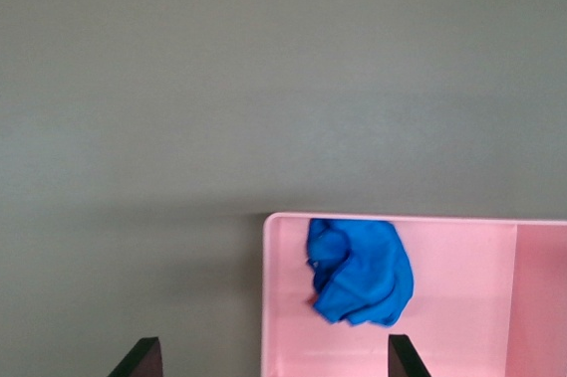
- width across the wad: 12.0 centimetres
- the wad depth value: 44.5 centimetres
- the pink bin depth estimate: 44.3 centimetres
